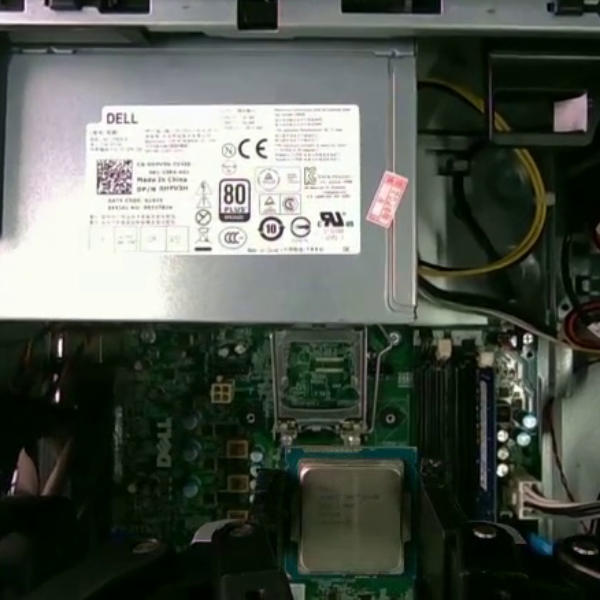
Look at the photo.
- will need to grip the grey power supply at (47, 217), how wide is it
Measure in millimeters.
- 105 mm
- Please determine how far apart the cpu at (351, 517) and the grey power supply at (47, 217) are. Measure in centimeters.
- 12.1 cm
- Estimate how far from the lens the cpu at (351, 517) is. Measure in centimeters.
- 15.2 cm
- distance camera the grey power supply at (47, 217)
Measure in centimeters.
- 15.2 cm
